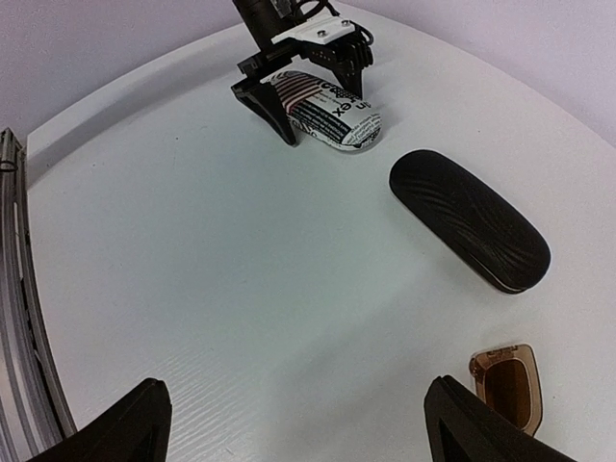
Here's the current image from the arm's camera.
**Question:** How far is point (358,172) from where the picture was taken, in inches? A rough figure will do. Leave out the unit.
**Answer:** 12

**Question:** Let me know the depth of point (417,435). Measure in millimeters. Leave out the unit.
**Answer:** 184

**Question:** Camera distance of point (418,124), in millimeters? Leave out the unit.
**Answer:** 354

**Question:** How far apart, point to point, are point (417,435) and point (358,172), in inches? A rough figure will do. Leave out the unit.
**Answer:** 9

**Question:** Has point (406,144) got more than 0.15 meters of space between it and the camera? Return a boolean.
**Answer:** True

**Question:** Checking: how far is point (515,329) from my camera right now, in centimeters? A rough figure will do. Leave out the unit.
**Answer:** 22

